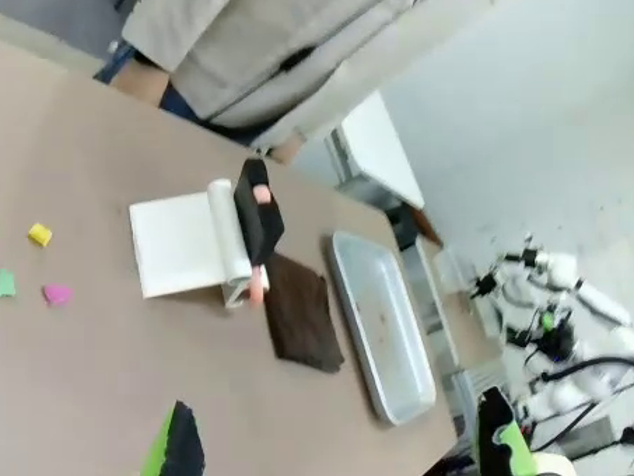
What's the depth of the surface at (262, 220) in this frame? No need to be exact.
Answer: 49 cm.
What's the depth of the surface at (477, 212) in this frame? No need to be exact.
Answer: 399 cm.
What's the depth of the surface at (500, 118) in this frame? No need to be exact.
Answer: 357 cm.
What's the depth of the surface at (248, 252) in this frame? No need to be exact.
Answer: 51 cm.
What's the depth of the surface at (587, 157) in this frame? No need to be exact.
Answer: 358 cm.
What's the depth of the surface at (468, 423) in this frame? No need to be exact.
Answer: 204 cm.
